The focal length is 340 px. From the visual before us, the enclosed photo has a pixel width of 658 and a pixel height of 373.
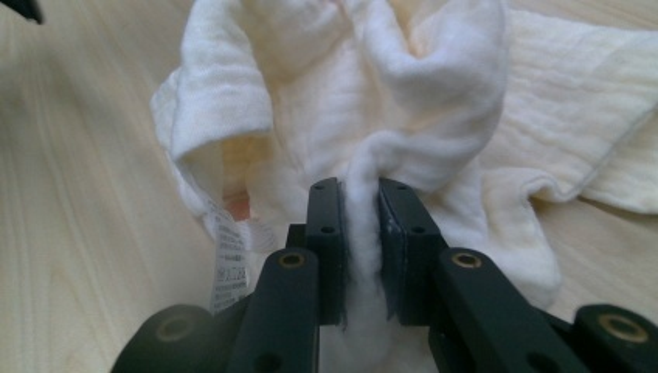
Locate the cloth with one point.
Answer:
[388,94]

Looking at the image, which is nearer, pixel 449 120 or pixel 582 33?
pixel 449 120

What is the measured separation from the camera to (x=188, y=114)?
0.314 ft

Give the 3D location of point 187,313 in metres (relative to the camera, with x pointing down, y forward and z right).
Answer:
(0.022, 0.058, -0.024)

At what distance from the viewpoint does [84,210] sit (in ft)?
0.52

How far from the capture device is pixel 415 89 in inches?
3.66

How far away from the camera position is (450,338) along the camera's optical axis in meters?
0.06

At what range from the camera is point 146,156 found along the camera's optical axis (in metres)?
0.16

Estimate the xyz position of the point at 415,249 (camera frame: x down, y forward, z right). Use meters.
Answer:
(0.013, 0.071, 0.018)

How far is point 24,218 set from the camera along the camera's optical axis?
0.17 m

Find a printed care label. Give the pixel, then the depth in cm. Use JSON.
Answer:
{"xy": [230, 257], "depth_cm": 10.0}

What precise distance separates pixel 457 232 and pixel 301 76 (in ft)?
0.33

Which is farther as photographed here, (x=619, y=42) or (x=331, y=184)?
(x=619, y=42)

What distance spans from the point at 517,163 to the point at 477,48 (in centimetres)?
3.6

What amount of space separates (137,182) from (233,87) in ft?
0.29

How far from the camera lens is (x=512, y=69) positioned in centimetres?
13.3

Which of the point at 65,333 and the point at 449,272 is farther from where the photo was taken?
the point at 65,333

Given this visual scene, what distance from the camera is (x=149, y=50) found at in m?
0.21

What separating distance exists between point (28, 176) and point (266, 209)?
0.499 feet
